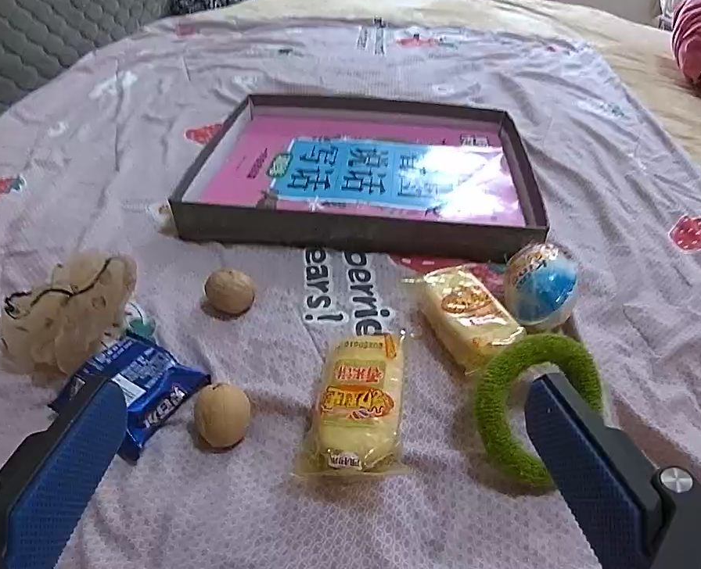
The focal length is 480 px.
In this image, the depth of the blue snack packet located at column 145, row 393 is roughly 9 inches.
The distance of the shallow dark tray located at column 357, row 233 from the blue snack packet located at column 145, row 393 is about 8 inches.
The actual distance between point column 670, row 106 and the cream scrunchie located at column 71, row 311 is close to 34 inches.
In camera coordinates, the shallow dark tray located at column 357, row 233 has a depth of 14 inches.
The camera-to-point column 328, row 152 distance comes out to 19 inches.
